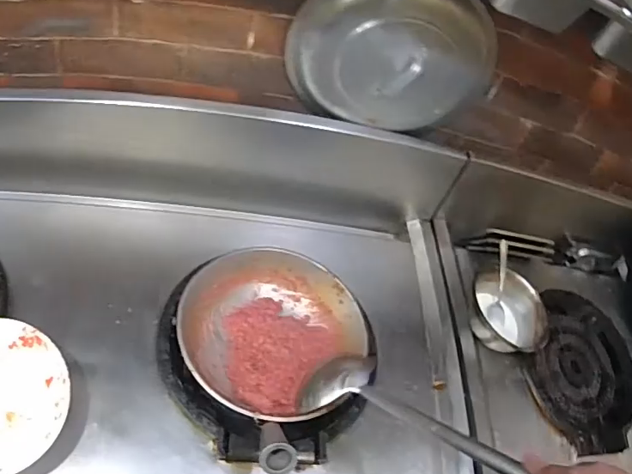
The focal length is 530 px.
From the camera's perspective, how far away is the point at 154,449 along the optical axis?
2.155 feet

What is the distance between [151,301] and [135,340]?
2.73 inches

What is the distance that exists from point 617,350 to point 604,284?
180 mm

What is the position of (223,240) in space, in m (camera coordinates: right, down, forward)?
(-0.154, 0.005, 0.876)

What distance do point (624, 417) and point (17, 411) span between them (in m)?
1.094

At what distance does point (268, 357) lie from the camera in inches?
28.86

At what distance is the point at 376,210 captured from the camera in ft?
3.402

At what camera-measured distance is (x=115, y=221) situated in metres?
0.851

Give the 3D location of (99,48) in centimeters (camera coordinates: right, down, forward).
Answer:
(-33.6, -32.1, 77.3)

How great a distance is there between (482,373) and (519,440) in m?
0.134

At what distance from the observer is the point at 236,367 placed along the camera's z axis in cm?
73.7

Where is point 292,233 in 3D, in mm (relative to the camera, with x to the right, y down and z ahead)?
(-40, -6, 915)

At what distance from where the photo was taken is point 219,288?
0.781 m

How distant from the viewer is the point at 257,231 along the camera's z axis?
35.46 inches

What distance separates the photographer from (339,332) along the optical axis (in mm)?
801

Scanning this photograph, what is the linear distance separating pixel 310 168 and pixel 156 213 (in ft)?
0.977

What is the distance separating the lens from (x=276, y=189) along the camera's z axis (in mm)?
985
